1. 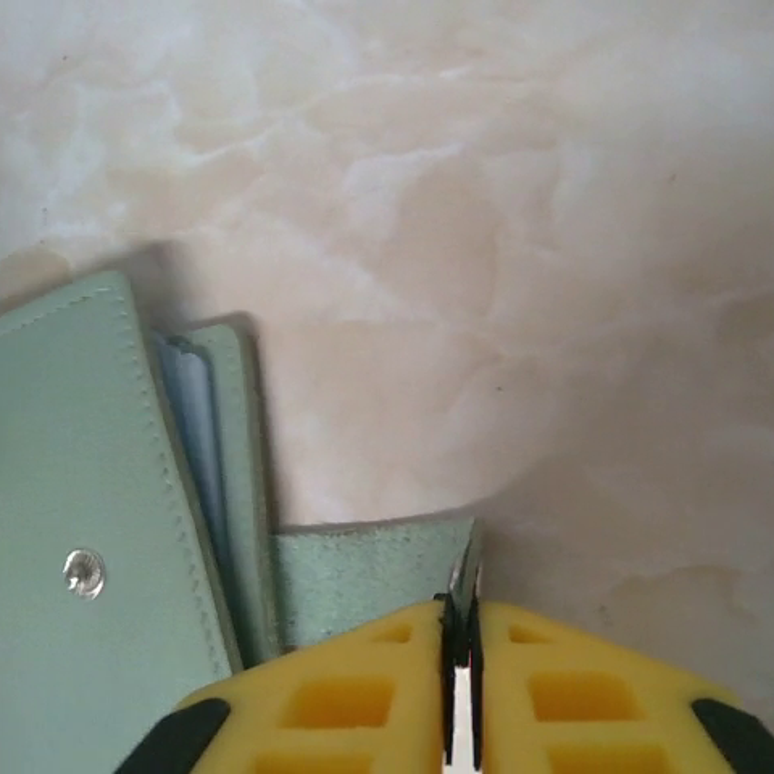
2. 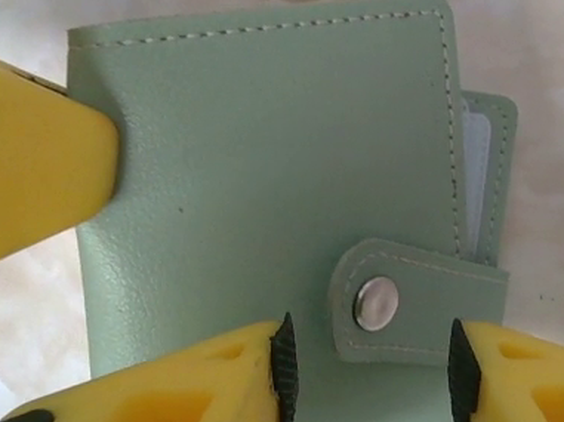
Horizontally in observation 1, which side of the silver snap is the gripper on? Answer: right
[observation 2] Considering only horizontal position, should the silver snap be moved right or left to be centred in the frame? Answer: left
